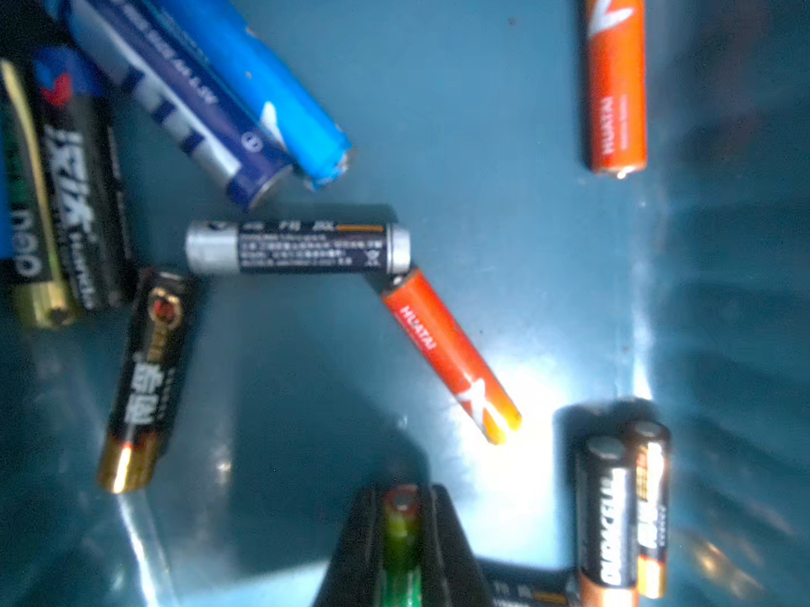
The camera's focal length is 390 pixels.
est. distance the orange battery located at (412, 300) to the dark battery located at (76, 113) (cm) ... 6.9
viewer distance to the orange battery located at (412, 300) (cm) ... 8.0
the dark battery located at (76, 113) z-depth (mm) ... 69
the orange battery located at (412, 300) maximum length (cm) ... 4.3
